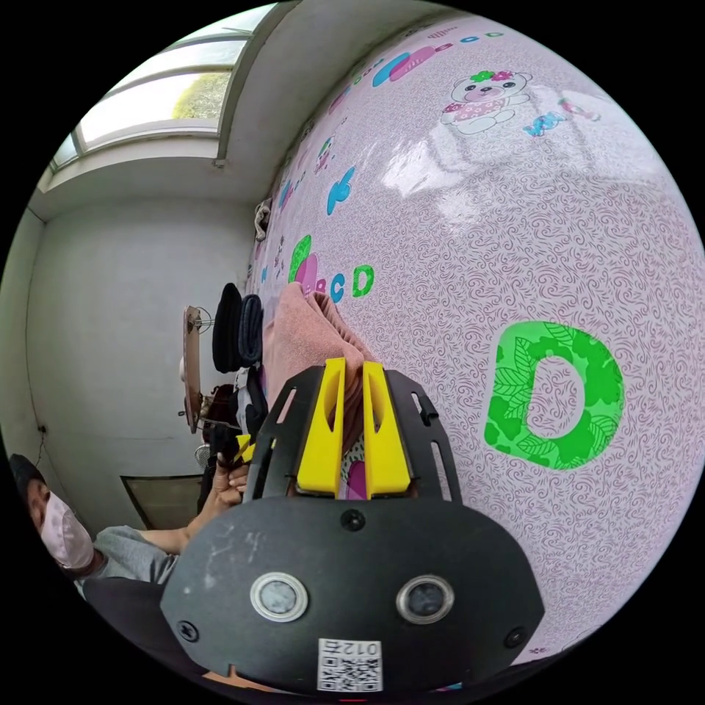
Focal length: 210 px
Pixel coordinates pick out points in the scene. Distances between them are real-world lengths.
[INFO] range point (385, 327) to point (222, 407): 150.4 cm
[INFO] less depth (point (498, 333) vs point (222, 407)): Point (498, 333)
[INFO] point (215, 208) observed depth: 124.4 cm
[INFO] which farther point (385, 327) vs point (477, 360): Point (385, 327)
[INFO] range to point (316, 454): 6.7 cm
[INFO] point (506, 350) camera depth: 11.1 cm
